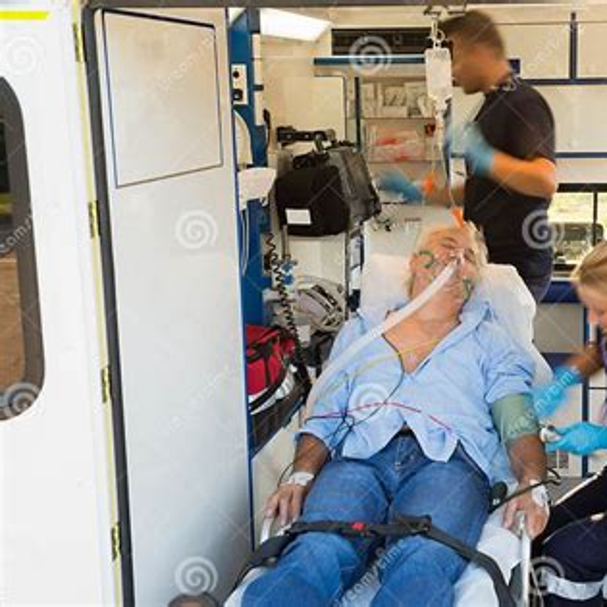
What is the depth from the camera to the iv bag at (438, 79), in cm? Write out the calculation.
Edge pixels: (437, 47), (440, 111)
Physical size across the line of sight ≈ 24.0 cm
Size in pixels = √((440 − 437)² + (111 − 47)²) = 64 px
Focal length ≈ 1020 px
Distance = focal length × physical size ÷ size in pixels = 1020 × 24.0 ÷ 64 = 382.5 cm
